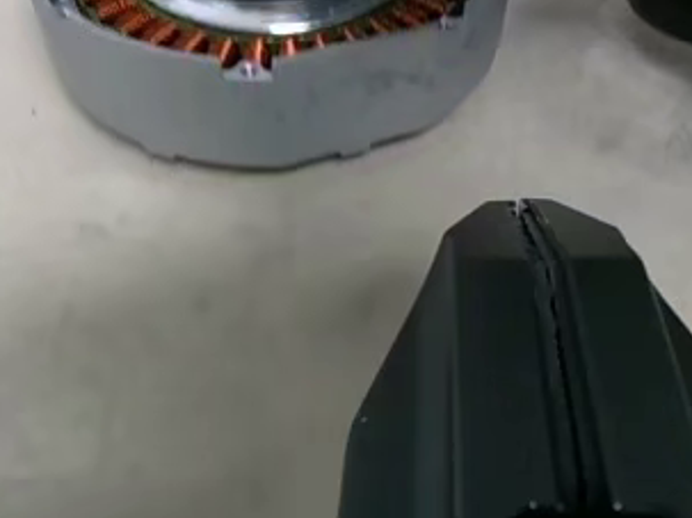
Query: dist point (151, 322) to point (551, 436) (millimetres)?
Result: About 94 mm.
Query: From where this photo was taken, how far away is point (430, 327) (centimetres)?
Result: Looks like 7.5 cm.
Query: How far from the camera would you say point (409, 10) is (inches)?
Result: 6.3 in or so.
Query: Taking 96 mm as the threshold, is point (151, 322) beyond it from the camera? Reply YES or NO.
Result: YES.
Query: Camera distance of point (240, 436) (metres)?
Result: I'd say 0.133 m.
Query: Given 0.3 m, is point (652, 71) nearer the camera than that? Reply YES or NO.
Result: YES.
